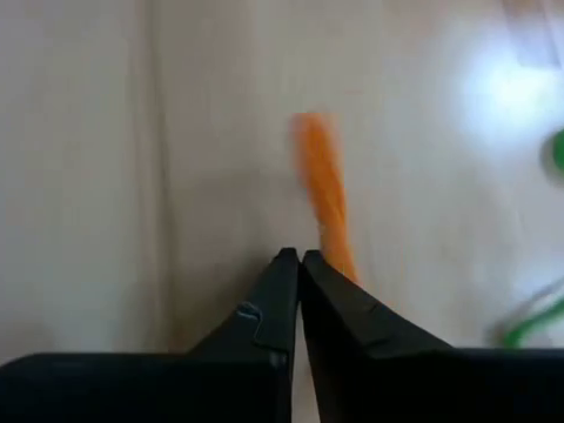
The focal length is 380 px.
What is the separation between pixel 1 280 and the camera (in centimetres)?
8.7

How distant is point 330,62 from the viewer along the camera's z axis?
0.414 feet

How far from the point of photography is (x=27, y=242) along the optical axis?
9.1cm

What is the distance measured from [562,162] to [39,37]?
174 millimetres

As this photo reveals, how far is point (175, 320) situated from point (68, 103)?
0.064 meters

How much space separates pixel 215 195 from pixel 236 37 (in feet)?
0.171

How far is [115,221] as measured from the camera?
97mm

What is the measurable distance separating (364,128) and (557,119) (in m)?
0.078

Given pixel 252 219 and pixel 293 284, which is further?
pixel 252 219

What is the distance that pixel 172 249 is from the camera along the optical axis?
0.100 metres

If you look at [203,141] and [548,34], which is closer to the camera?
[203,141]

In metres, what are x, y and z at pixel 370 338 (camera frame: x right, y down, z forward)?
(0.014, 0.021, 0.063)

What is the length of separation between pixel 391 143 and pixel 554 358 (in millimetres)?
96

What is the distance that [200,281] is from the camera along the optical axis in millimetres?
100

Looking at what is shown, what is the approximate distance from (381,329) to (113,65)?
0.319 feet

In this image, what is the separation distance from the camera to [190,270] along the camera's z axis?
0.100 m

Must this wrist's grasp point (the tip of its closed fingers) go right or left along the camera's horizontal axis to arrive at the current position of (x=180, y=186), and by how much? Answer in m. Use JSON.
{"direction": "left", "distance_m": 0.034}

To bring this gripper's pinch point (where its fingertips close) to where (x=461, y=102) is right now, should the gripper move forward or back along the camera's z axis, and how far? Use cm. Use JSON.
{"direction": "forward", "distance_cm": 2.5}

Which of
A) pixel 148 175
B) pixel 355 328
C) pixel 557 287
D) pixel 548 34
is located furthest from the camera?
pixel 548 34

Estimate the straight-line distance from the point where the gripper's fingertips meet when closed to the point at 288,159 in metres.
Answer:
0.034

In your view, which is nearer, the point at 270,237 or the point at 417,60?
the point at 270,237

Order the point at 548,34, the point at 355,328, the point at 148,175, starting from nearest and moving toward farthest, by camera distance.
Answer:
the point at 355,328 < the point at 148,175 < the point at 548,34

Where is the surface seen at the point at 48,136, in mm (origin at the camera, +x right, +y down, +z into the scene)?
(-61, -19, 97)

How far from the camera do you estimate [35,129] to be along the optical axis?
9.6 centimetres

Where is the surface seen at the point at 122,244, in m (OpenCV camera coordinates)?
(-0.041, 0.009, 0.097)

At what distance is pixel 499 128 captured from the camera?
0.137 m

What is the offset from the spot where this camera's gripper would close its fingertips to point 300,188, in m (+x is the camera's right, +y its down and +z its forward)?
(-0.001, -0.024, 0.005)
